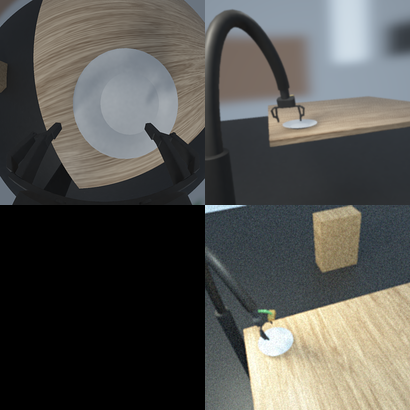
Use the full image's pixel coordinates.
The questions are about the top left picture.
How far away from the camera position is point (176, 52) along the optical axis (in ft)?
0.476

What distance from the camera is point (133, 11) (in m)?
0.146

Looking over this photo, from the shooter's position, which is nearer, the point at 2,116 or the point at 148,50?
the point at 148,50

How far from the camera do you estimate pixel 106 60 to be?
0.128 metres

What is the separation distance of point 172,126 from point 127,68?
13.0 cm

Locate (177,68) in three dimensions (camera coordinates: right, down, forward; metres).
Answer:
(0.170, -0.076, 0.144)

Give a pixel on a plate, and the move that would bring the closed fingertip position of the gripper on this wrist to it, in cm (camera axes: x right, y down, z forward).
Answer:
[124,102], offset (3.3, -3.0, 3.2)

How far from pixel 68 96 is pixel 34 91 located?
3.667 ft

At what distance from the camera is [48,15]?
144mm

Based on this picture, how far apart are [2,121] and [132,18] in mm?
2134

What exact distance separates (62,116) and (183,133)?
259mm

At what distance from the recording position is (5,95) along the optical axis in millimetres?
903

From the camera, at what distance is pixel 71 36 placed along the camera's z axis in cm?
14.3

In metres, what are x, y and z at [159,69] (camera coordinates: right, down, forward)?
(0.100, -0.057, 0.129)

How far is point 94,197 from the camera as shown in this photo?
892 mm

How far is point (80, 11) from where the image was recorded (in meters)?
0.144
